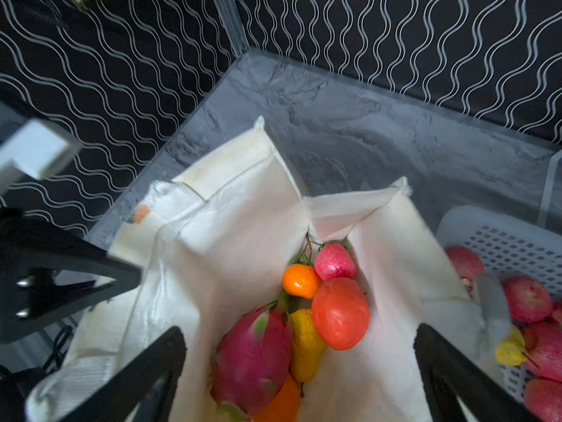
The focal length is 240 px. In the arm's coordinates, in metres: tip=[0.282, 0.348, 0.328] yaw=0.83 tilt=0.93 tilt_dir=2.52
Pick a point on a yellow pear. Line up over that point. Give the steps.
Yellow pear: pixel (305, 343)
Spot straight below the gripper: (323, 331)
Error right in the image: about -0.025 m
Error up in the image: about -0.014 m
Image right, in the arm's axes = (cos(yaw), sin(yaw)) = (cos(0.83), sin(0.83)) = (0.675, 0.738)
Image up, in the arm's axes = (-sin(yaw), cos(yaw)) = (-0.738, 0.675)
Move = error right * image right + error up * image up = -0.025 * (0.675, 0.738) + (-0.014) * (-0.738, 0.675) = (-0.007, -0.028) m
New position = tip + move = (0.282, 0.348) + (-0.007, -0.028) = (0.275, 0.320) m
Distance to move = sqrt((-0.007)^2 + (-0.028)^2) = 0.029 m
Lined up before the move (within 0.02 m)? 0.029 >= 0.02, so no
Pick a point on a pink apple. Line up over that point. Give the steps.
Pink apple: pixel (334, 261)
Spot straight below the gripper: (323, 331)
Error right in the image: about 0.018 m
Error up in the image: about 0.083 m
Image right, in the arm's axes = (cos(yaw), sin(yaw)) = (cos(0.83), sin(0.83)) = (0.675, 0.738)
Image up, in the arm's axes = (-sin(yaw), cos(yaw)) = (-0.738, 0.675)
Move = error right * image right + error up * image up = 0.018 * (0.675, 0.738) + 0.083 * (-0.738, 0.675) = (-0.049, 0.069) m
New position = tip + move = (0.282, 0.348) + (-0.049, 0.069) = (0.233, 0.417) m
Distance to move = sqrt((-0.049)^2 + 0.069^2) = 0.085 m
Lined up before the move (within 0.02 m)? 0.085 >= 0.02, so no
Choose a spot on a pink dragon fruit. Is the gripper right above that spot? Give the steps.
Pink dragon fruit: pixel (252, 358)
Spot straight below the gripper: (323, 331)
Error right in the image: about -0.075 m
Error up in the image: about -0.024 m
Image right, in the arm's axes = (cos(yaw), sin(yaw)) = (cos(0.83), sin(0.83)) = (0.675, 0.738)
Image up, in the arm's axes = (-sin(yaw), cos(yaw)) = (-0.738, 0.675)
Move = error right * image right + error up * image up = -0.075 * (0.675, 0.738) + (-0.024) * (-0.738, 0.675) = (-0.033, -0.072) m
New position = tip + move = (0.282, 0.348) + (-0.033, -0.072) = (0.249, 0.276) m
Distance to move = sqrt((-0.033)^2 + (-0.072)^2) = 0.079 m
Lined up (within 0.02 m)? 0.079 >= 0.02, so no
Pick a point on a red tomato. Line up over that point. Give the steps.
Red tomato: pixel (339, 312)
Spot straight below the gripper: (323, 331)
Error right in the image: about 0.020 m
Error up in the image: about 0.018 m
Image right, in the arm's axes = (cos(yaw), sin(yaw)) = (cos(0.83), sin(0.83)) = (0.675, 0.738)
Image up, in the arm's axes = (-sin(yaw), cos(yaw)) = (-0.738, 0.675)
Move = error right * image right + error up * image up = 0.020 * (0.675, 0.738) + 0.018 * (-0.738, 0.675) = (0.000, 0.027) m
New position = tip + move = (0.282, 0.348) + (0.000, 0.027) = (0.282, 0.375) m
Distance to move = sqrt(0.000^2 + 0.027^2) = 0.027 m
Lined up before the move (within 0.02 m)? 0.027 >= 0.02, so no
